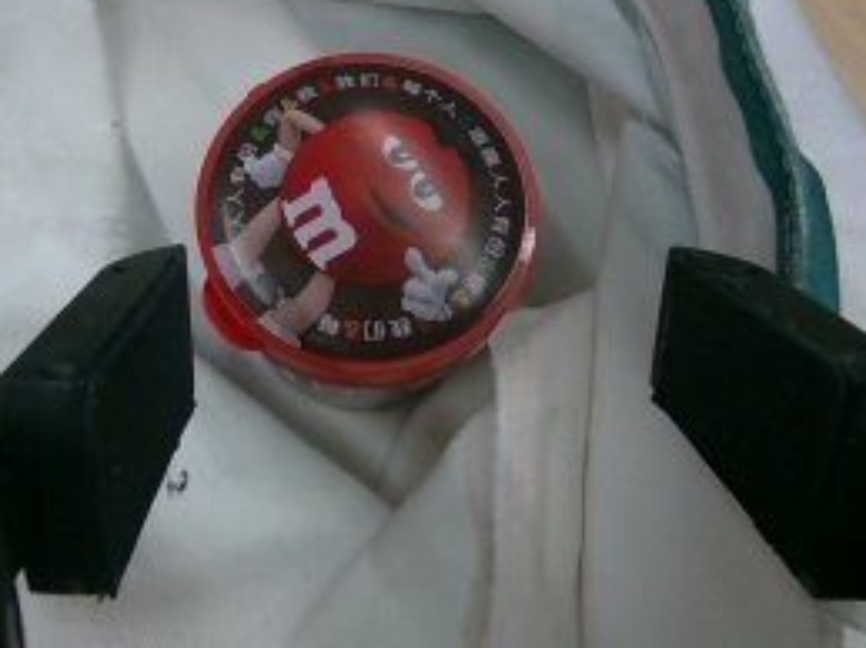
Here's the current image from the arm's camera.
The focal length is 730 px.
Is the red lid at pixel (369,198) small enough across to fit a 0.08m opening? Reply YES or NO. YES
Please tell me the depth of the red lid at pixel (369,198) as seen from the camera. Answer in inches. approx. 5.2in
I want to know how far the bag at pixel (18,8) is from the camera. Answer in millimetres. approx. 206mm
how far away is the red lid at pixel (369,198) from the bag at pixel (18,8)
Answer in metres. approx. 0.136m
